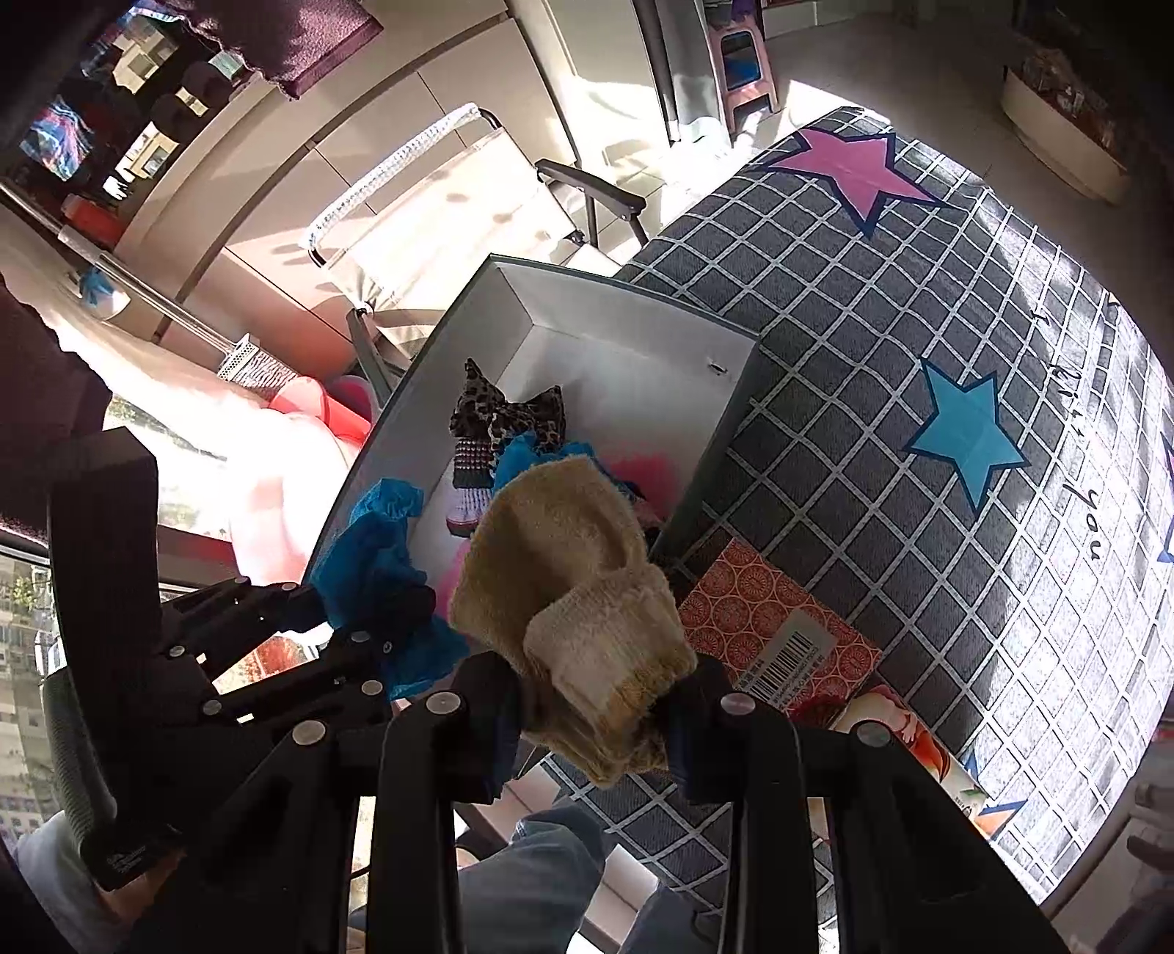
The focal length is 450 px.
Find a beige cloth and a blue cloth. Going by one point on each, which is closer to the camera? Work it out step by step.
Beige cloth: pixel (560, 588), depth ≈ 9.8 cm
Blue cloth: pixel (360, 574), depth ≈ 16.8 cm
Comparison: 9.8 < 16.8
Closer: beige cloth
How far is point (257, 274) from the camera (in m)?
0.726
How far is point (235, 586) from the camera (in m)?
0.150
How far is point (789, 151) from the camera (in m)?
0.365
